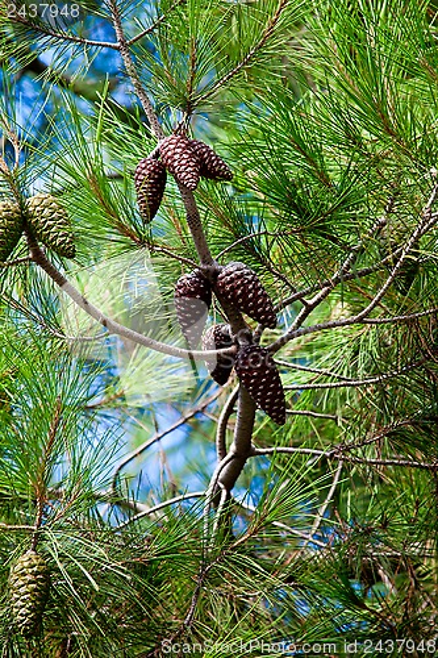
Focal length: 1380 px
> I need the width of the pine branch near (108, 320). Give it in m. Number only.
0.01
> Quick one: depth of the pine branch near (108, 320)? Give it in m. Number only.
1.33
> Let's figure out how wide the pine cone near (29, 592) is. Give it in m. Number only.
0.04
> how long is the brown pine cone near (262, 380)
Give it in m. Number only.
0.08
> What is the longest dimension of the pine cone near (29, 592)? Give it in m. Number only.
0.08
